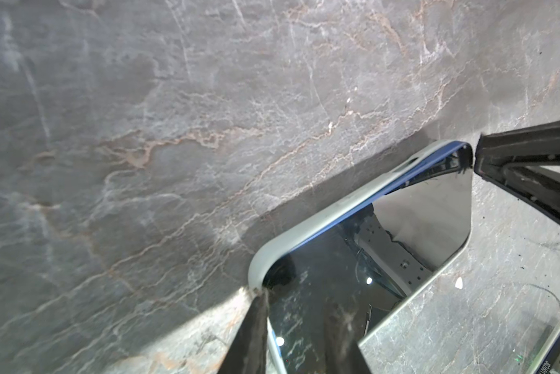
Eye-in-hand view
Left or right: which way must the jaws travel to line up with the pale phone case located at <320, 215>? Right, judging by the image.
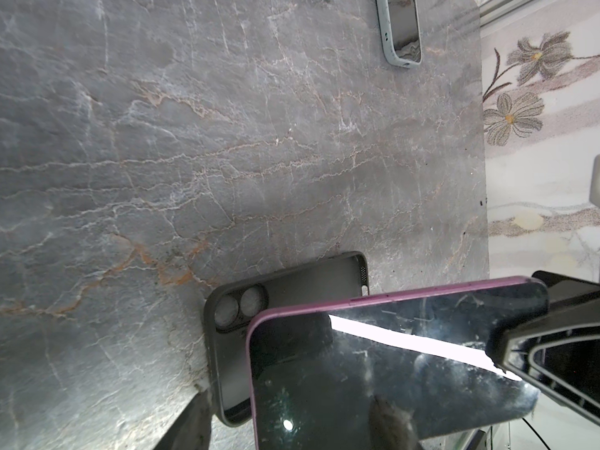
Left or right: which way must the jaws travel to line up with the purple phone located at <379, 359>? Right, judging by the image.
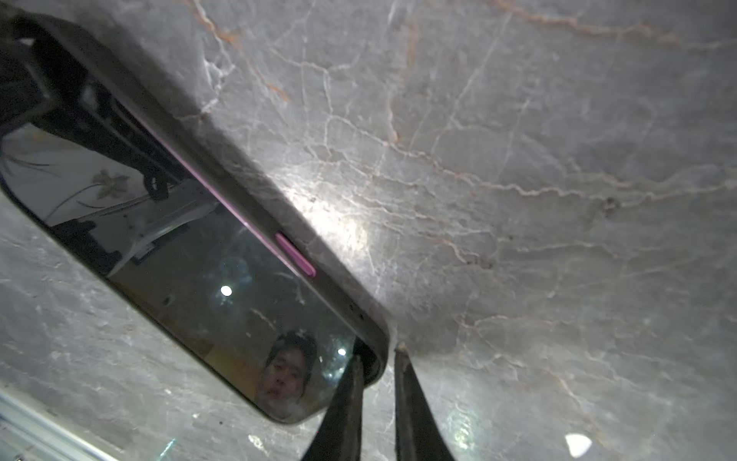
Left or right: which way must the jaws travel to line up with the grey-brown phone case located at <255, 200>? Left, judging by the image.
